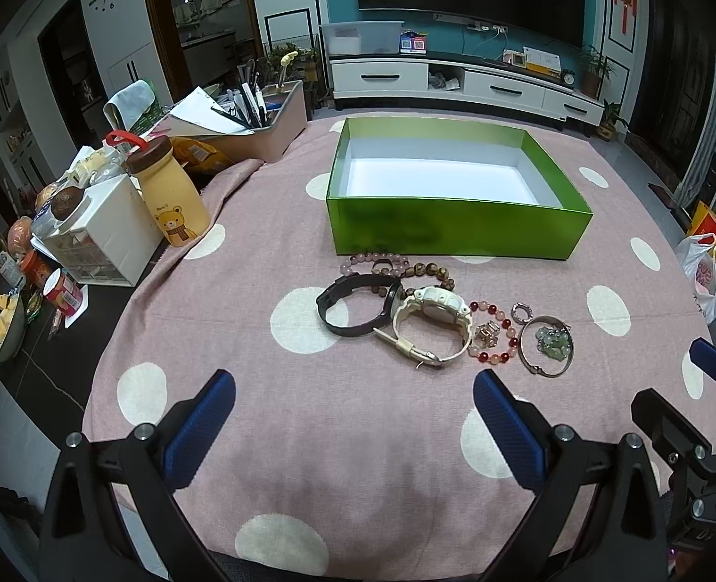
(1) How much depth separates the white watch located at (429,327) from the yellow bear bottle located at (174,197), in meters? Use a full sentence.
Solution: From the camera, the yellow bear bottle located at (174,197) is more distant than the white watch located at (429,327) by 0.038 m.
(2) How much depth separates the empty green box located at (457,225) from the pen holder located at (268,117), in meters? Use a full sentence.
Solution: From the camera, the pen holder located at (268,117) is more distant than the empty green box located at (457,225) by 0.151 m.
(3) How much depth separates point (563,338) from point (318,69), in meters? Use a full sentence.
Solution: From the camera, point (318,69) is more distant than point (563,338) by 1.270 m.
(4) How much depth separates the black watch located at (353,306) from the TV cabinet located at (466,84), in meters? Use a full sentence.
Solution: From the camera, the TV cabinet located at (466,84) is more distant than the black watch located at (353,306) by 1.136 m.
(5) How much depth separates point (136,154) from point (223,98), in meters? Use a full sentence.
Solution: From the camera, point (223,98) is more distant than point (136,154) by 0.211 m.
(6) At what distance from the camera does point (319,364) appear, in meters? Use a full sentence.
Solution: Point (319,364) is at a depth of 0.233 m.
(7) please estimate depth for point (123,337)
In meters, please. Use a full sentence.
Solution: Along the camera's viewing axis, point (123,337) is 0.232 m out.
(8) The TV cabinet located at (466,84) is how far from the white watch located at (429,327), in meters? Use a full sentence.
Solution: As the crow flies, the white watch located at (429,327) to the TV cabinet located at (466,84) is 1.879 m.
